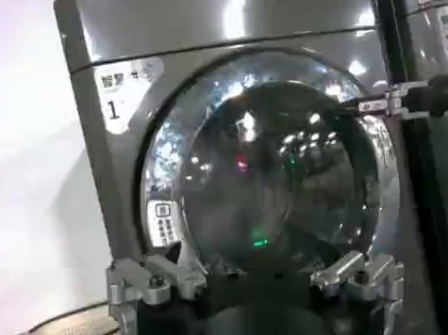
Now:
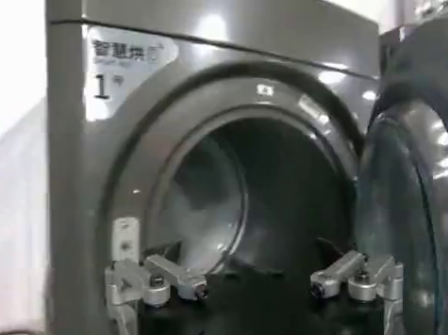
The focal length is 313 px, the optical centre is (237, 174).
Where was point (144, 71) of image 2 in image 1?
[142, 88]
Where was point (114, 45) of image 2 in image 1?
[115, 76]
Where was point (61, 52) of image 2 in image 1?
[82, 92]
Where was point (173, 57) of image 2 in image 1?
[162, 71]
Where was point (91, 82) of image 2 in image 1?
[106, 108]
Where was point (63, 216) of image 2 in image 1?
[109, 210]
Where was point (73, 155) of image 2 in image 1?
[105, 166]
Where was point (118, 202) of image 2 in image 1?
[144, 194]
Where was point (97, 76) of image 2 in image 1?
[109, 103]
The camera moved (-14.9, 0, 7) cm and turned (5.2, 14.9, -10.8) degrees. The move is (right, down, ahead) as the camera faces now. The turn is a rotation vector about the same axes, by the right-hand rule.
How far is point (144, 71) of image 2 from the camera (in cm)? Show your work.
In image 1: (142, 88)
Lens distortion: small
Without the rotation = (142, 88) rotated by (-5.2, -14.9, 10.8) degrees = (65, 84)
Parallax in x = 65 - 144 = -79 px
Pixels from centre = 65 - 237 = -172 px
Depth = (focal length * move right - pixels from centre * move ahead) / parallax = (313 * (-14.9) - (-172) * 7) / (-79) = (-4663.7 - (-1204)) / (-79) = -3459.7 / (-79) = 43.8 cm
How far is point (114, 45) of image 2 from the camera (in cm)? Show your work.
In image 1: (115, 76)
Lens distortion: small
Without the rotation = (115, 76) rotated by (-5.2, -14.9, 10.8) degrees = (36, 64)
Parallax in x = 36 - 114 = -78 px
Pixels from centre = 36 - 237 = -201 px
Depth = (focal length * move right - pixels from centre * move ahead) / parallax = (313 * (-14.9) - (-201) * 7) / (-78) = (-4663.7 - (-1407)) / (-78) = -3256.7 / (-78) = 41.8 cm
